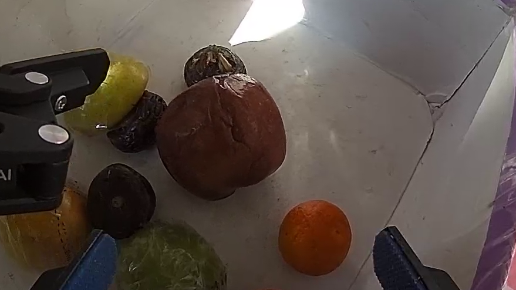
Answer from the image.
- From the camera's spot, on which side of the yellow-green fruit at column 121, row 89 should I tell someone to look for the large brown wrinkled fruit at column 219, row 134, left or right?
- right
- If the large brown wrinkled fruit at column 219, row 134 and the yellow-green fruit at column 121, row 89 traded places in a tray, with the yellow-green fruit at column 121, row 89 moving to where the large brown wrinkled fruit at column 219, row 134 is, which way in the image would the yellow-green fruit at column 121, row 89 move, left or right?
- right
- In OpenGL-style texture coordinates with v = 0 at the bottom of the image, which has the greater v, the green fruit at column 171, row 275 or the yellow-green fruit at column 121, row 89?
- the yellow-green fruit
